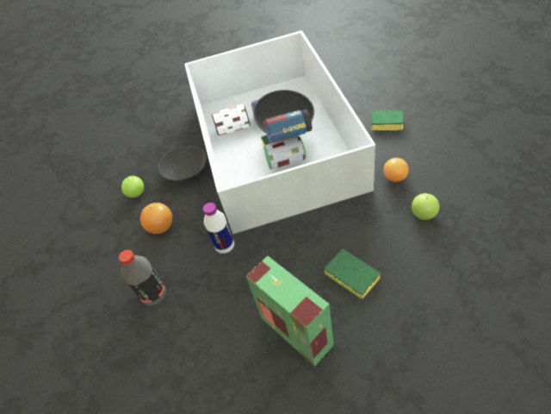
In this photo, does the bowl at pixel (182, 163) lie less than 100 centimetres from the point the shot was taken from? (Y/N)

N

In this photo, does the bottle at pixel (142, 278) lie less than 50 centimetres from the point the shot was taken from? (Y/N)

N

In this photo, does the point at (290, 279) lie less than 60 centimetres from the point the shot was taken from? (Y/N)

N

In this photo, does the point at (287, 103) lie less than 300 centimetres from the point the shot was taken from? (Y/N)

Y

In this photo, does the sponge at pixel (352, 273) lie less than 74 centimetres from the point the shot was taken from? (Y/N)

N

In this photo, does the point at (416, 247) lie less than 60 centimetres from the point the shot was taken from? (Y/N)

N

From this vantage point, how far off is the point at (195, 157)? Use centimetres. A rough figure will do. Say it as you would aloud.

one hundred thirty-eight centimetres

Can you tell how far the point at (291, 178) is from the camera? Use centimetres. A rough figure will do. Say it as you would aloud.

one hundred nine centimetres

